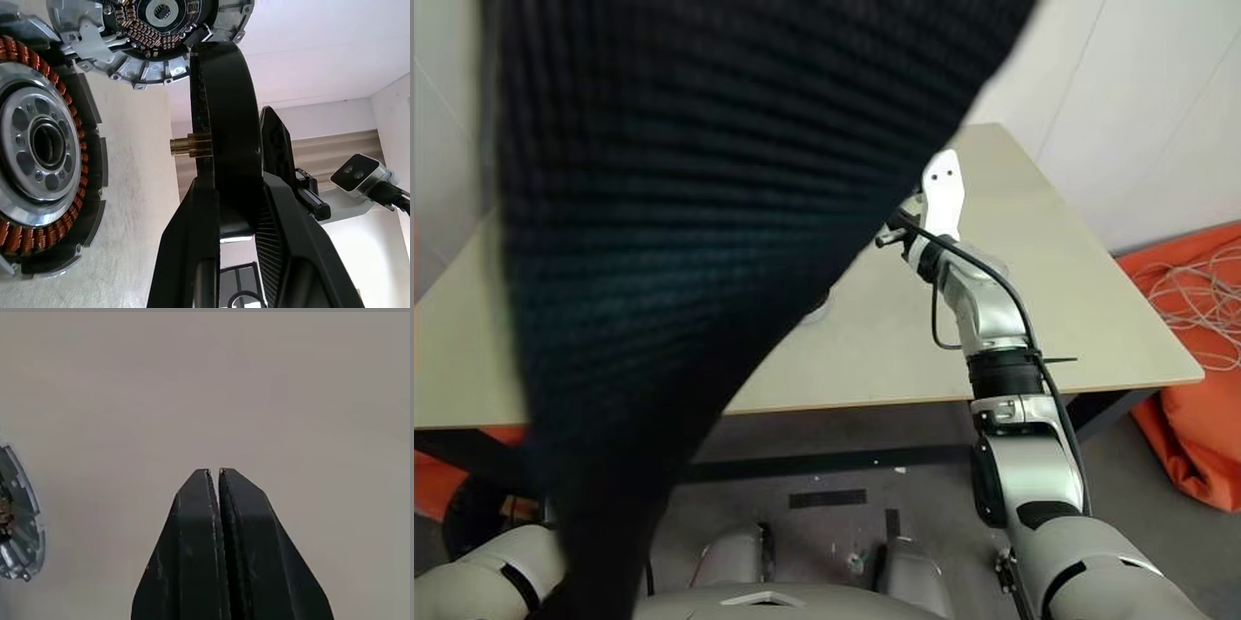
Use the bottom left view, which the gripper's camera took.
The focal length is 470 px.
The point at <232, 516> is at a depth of 80 mm.
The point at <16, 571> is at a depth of 203 mm.
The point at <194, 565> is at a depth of 71 mm.
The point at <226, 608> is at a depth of 67 mm.
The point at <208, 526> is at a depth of 77 mm.
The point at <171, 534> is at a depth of 79 mm.
